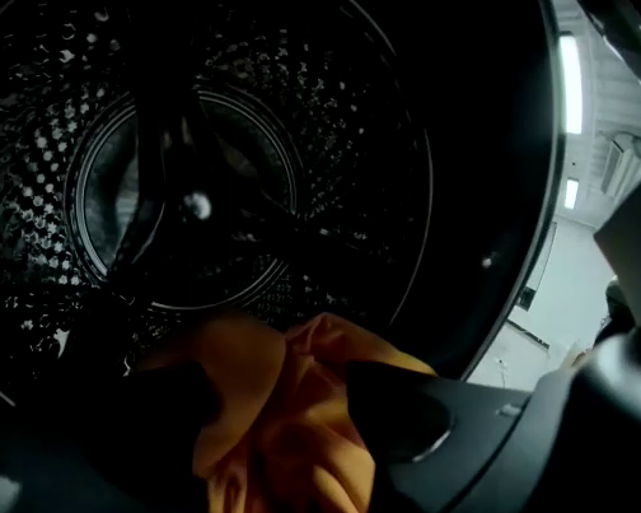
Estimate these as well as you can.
**Question:** Distance of the drum at (199, 203) from the lens? A rough figure will do. Don't use digits.
**Answer:** Thirty-six centimetres

**Question:** Distance of the surface at (293, 154) from the lens? A rough figure will do. Don't use digits.
**Answer:** Forty-four centimetres

**Question:** Distance of the surface at (246, 116) from the lens? A rough figure will do. Don't use digits.
**Answer:** Thirty-five centimetres

**Question:** Distance of the surface at (290, 175) from the lens? A rough figure will do. Don't use digits.
**Answer:** Forty-six centimetres

**Question:** Distance of the surface at (183, 204) from the lens? A rough figure will do. Don't use digits.
**Answer:** Thirty-four centimetres

**Question:** Distance of the surface at (323, 196) from the lens? A rough figure will do. Don't use digits.
**Answer:** Forty-two centimetres

